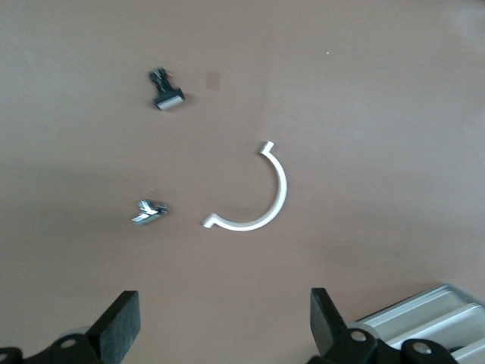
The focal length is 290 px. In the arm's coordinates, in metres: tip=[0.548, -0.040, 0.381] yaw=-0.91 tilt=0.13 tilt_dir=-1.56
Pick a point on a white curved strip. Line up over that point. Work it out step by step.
White curved strip: pixel (213, 219)
Going straight down, the gripper lands at: (217, 184)
Offset right in the picture ≈ -0.009 m
Offset up in the picture ≈ -0.062 m
Picture right, in the arm's axes = (cos(yaw), sin(yaw)) = (cos(-0.91), sin(-0.91)) = (0.614, -0.790)
Picture up, in the arm's axes = (-sin(yaw), cos(yaw)) = (0.790, 0.614)
Move = offset right × picture right + offset up × picture up = -0.009 × (0.614, -0.790) + (-0.062) × (0.790, 0.614) = (-0.055, -0.031) m
Target = tip + move = (0.548, -0.040) + (-0.055, -0.031) = (0.493, -0.071) m
Distance to move = √((-0.055)² + (-0.031)²) = 0.063 m
Lined up before the move (within 0.02 m)? 0.063 ≥ 0.02, so no
